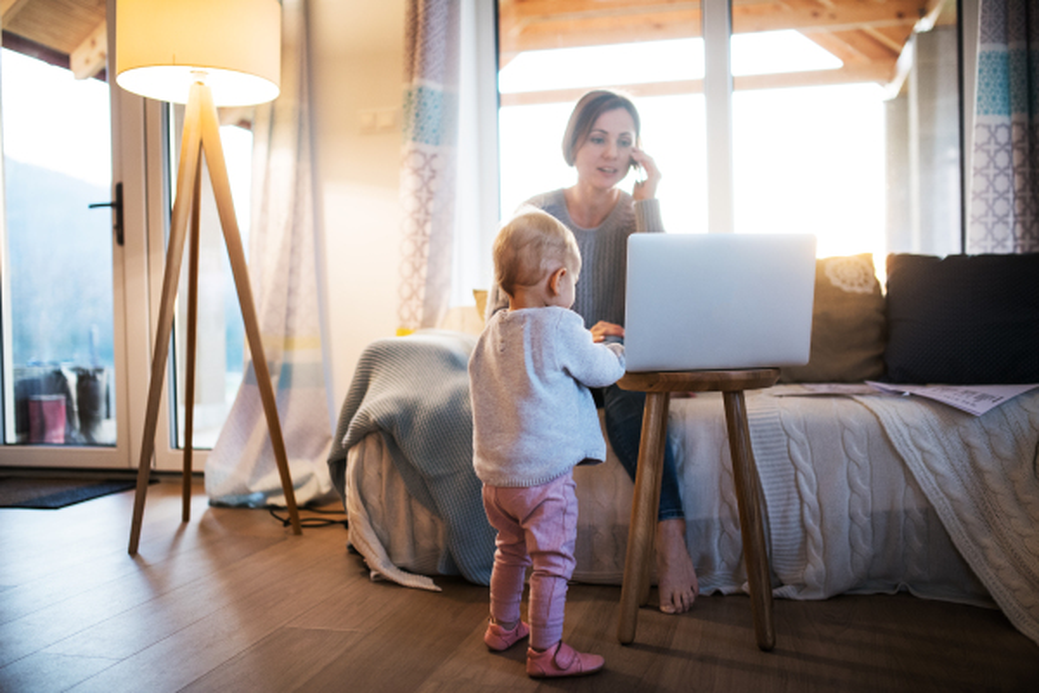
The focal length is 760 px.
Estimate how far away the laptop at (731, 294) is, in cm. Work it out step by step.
Edge pixels: (625, 302), (813, 302)
True size ~ 31.3 cm
Size in pixels = 813 - 625 = 188 px
Depth = focal length * true size / size in pixels = 760 * 31.3 / 188 = 126.5 cm
